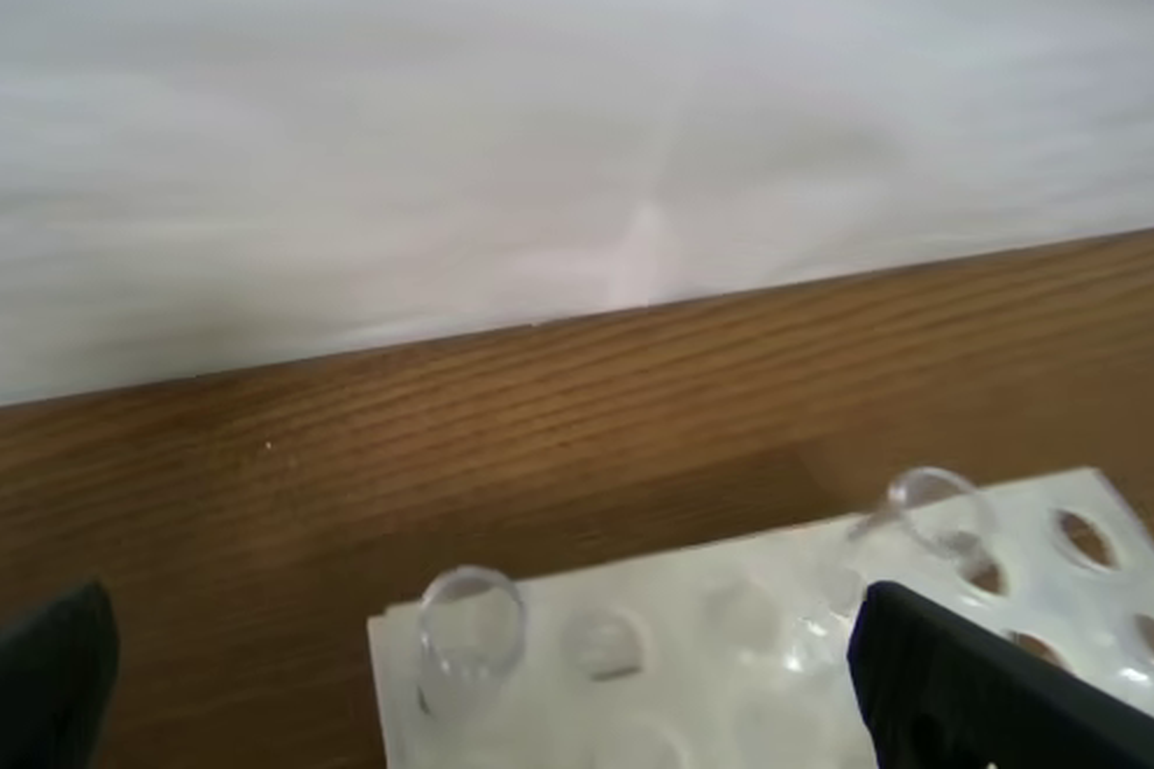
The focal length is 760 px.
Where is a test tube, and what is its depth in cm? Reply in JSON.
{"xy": [472, 616], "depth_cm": 15.5}
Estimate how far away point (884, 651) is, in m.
0.088
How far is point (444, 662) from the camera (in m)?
0.150
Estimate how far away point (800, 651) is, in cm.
15.4
